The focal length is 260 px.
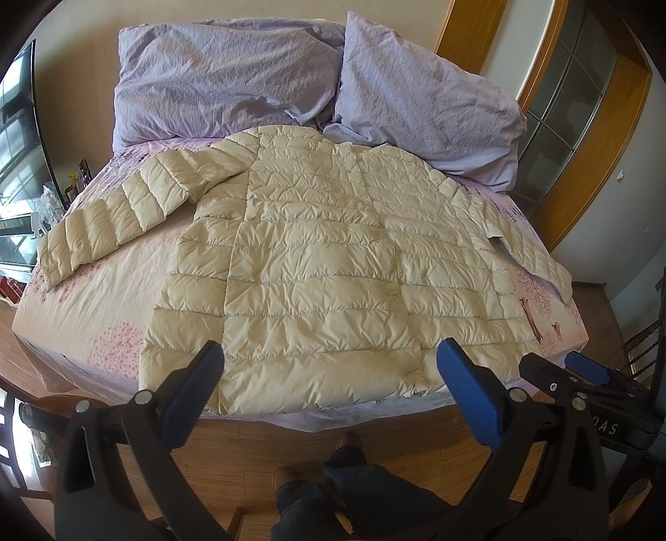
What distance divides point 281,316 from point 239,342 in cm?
5.0

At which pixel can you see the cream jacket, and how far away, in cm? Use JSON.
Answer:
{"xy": [316, 271], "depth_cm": 28.7}

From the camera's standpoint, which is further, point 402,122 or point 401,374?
point 402,122

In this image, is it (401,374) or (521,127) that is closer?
(401,374)

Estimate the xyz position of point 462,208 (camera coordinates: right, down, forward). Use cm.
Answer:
(27.4, -13.5, 47.4)

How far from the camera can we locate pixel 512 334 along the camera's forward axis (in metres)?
0.303

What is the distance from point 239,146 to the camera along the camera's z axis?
0.435 metres

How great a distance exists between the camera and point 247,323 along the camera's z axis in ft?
0.779

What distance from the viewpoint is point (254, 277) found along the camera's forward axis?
0.907 ft

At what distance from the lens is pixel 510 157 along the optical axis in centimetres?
58.6

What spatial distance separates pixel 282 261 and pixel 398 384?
18.3cm

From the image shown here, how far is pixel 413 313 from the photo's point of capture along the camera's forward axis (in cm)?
28.9

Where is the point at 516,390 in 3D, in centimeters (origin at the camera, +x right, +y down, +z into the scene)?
(6.4, 4.1, 6.4)

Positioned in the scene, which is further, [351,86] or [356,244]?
[351,86]

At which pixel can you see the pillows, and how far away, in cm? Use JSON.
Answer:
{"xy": [425, 112], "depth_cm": 48.4}

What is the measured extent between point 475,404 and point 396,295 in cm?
23.0

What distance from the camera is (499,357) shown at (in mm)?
254

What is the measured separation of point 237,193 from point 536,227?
183.3cm

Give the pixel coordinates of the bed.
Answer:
(100, 308)

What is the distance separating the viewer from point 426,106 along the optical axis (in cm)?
47.5
